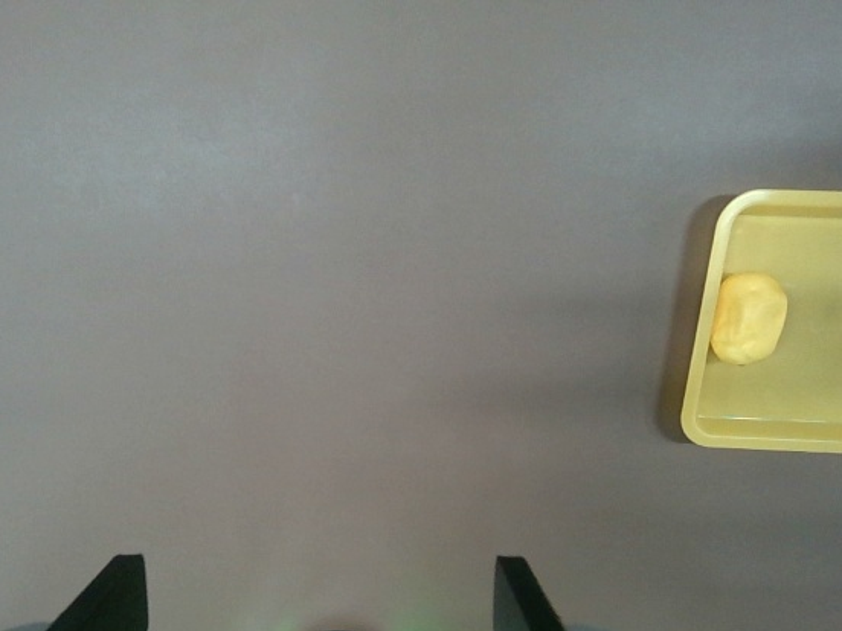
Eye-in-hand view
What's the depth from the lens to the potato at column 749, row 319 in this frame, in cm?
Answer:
56.5 centimeters.
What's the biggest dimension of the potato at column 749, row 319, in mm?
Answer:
91 millimeters.
